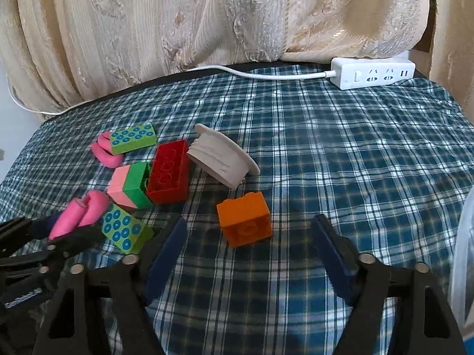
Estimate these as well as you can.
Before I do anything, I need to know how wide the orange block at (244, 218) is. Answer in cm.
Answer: About 3 cm, judging by the image.
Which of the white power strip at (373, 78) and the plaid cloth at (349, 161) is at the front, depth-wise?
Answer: The plaid cloth sits closer.
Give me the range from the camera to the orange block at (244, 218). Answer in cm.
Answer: It's 12 cm away.
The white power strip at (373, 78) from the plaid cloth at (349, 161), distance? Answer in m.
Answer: Just about 0.19 m.
